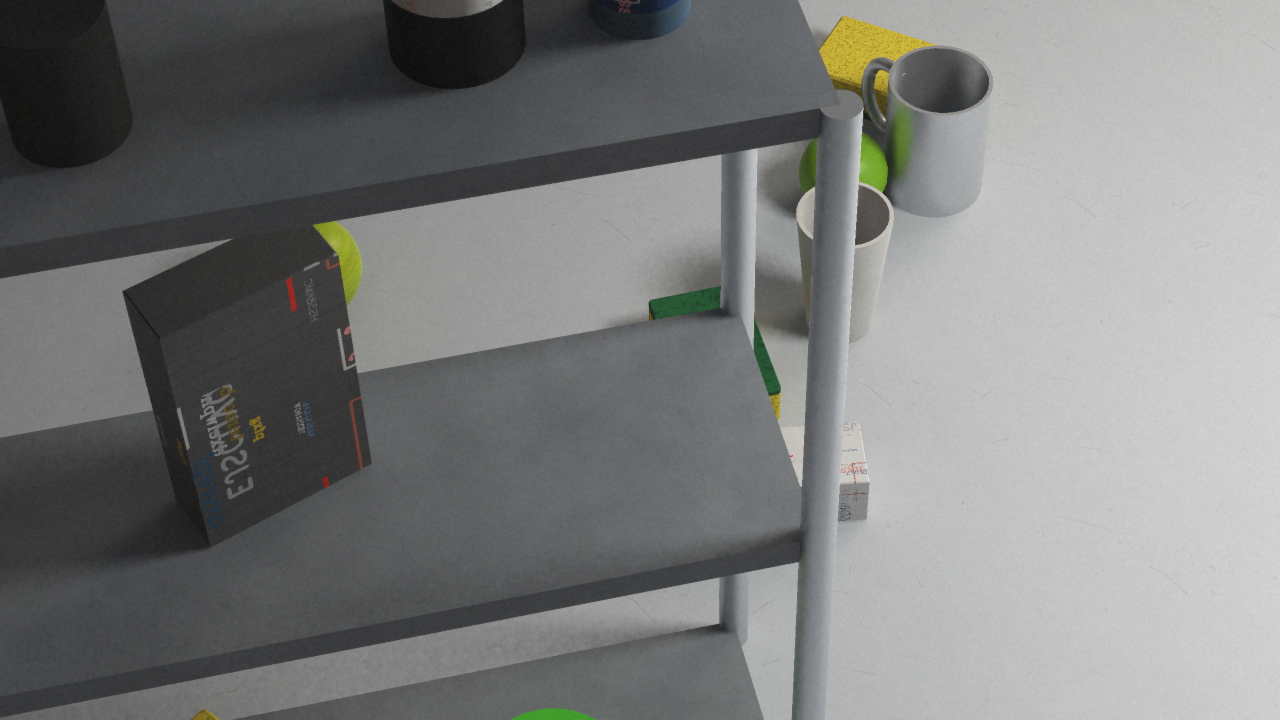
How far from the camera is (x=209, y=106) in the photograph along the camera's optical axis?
1066 mm

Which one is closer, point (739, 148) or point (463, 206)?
point (739, 148)

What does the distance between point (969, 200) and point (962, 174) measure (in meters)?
0.035

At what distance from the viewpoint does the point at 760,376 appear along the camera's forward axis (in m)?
1.359

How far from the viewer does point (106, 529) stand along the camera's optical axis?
4.258 feet

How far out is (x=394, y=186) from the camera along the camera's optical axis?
3.398 ft

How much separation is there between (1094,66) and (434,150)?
3.483 feet

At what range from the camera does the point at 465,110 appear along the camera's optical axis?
106.1cm

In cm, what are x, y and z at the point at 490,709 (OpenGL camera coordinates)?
(-9.5, -22.2, -157.8)

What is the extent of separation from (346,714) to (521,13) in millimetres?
645

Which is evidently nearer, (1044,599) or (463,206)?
(1044,599)

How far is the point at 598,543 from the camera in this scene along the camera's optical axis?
128.5cm

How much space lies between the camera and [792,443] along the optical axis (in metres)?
1.687

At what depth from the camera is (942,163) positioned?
1843 millimetres

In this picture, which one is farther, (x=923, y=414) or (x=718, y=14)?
(x=923, y=414)

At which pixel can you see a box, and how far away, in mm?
(251, 377), 1222 mm

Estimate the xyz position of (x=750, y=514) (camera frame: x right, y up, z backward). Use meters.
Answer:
(0.058, -0.080, -1.295)

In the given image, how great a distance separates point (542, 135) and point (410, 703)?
24.69 inches
